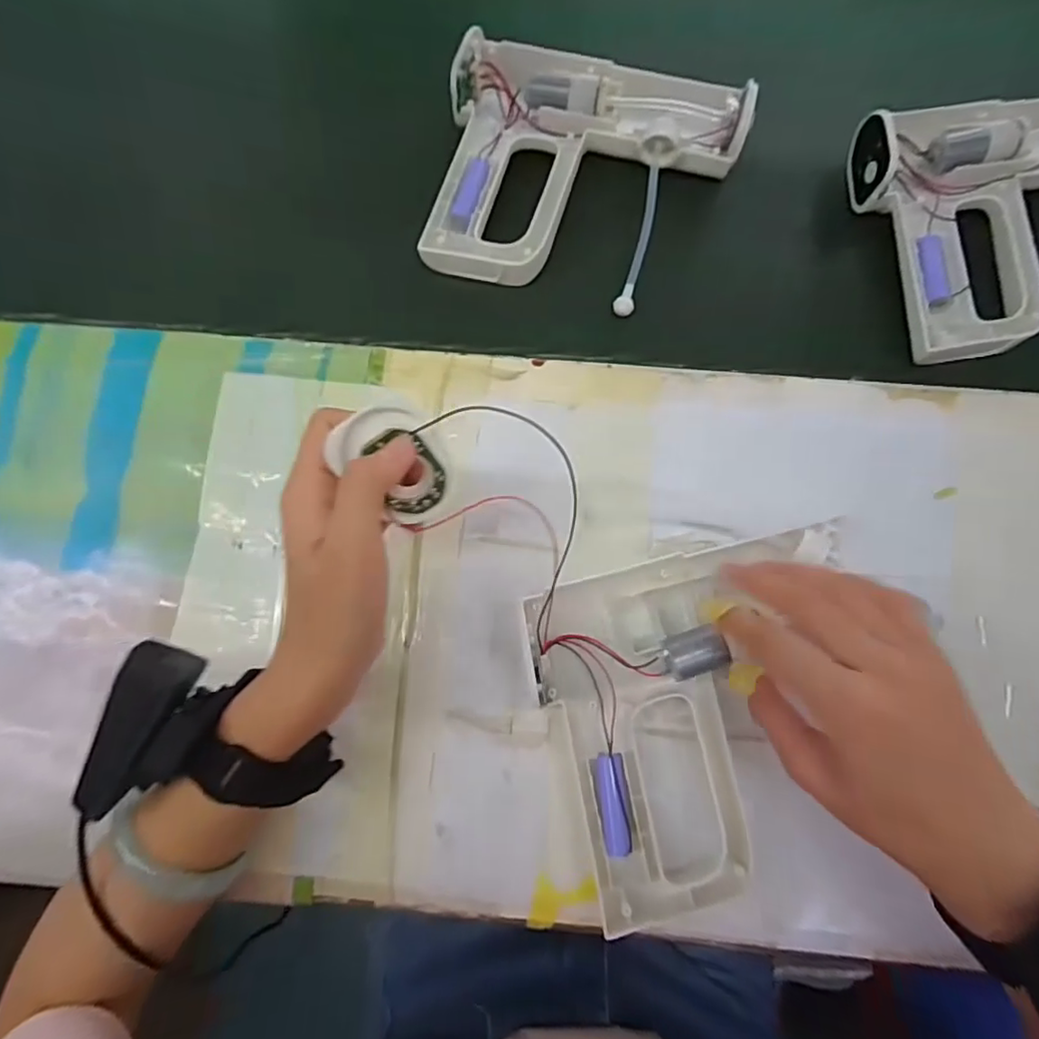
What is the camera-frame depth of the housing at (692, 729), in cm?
33.0
